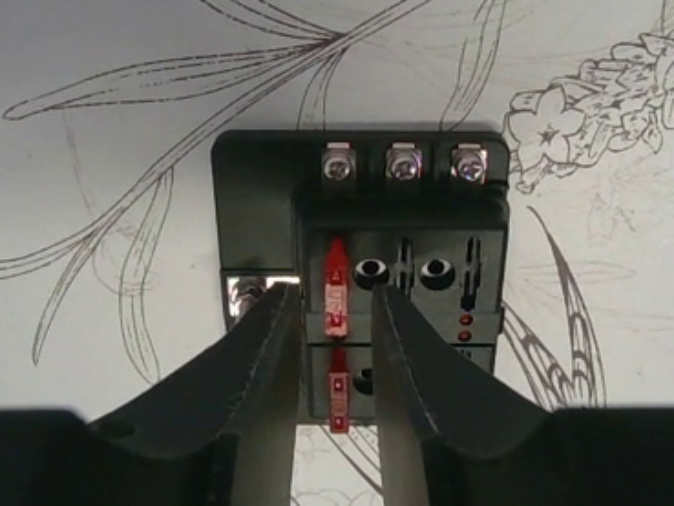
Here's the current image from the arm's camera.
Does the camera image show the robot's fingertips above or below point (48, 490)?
Above.

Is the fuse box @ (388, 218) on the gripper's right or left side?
Right.

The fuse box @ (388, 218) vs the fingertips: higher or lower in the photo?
Higher.

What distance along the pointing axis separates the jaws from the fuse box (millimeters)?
21 mm.

